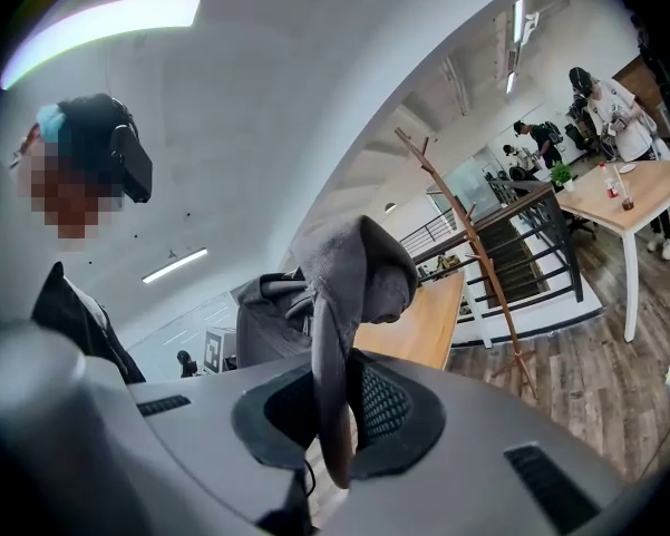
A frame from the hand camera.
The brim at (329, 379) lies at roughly 77 mm from the camera.
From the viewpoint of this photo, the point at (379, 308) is 103 mm away.
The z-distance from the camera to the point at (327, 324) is 83 mm.
